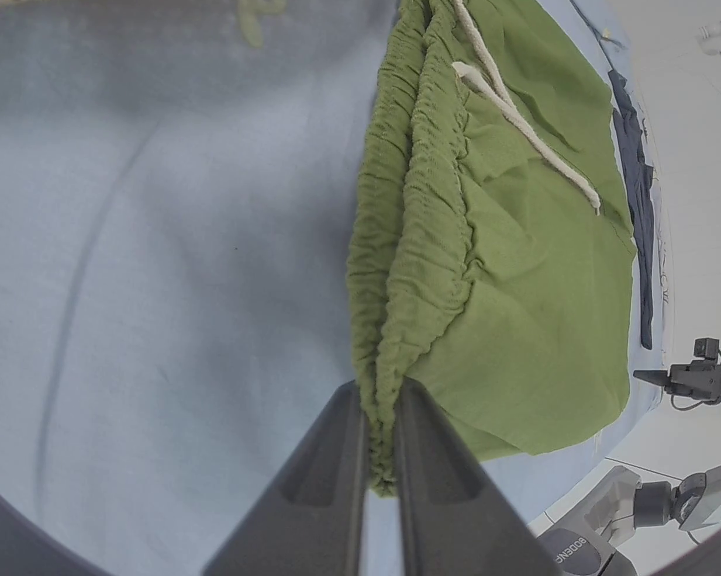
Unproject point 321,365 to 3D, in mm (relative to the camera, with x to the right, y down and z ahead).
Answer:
(-14, 28, 111)

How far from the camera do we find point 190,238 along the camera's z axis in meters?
0.086

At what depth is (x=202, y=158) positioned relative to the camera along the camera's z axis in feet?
0.283

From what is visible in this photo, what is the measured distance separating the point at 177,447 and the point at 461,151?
147 mm

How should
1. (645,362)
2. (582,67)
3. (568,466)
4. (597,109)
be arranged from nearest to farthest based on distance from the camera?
1. (582,67)
2. (597,109)
3. (568,466)
4. (645,362)

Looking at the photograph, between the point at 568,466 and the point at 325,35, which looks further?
the point at 568,466

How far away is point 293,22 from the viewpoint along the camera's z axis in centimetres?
9.8

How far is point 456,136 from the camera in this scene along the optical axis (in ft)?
0.354

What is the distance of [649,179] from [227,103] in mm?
1008

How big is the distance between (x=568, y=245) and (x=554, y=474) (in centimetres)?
21.1

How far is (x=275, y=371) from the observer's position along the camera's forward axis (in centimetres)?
10.2

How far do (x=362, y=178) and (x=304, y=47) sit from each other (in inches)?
2.68

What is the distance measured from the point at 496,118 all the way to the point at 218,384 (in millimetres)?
168

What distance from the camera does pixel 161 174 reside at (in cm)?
8.0

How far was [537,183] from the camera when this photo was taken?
0.543 ft

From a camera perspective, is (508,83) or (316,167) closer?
(316,167)

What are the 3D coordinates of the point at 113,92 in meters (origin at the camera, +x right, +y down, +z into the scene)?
(-0.081, -0.058, 0.068)

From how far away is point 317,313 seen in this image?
11.0cm

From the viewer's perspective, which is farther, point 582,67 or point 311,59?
point 582,67

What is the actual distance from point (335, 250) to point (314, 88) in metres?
0.068

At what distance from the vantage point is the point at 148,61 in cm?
7.1

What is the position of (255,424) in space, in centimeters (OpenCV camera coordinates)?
(-3.5, 4.7, 9.8)

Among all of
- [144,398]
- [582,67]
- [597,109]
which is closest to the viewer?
[144,398]
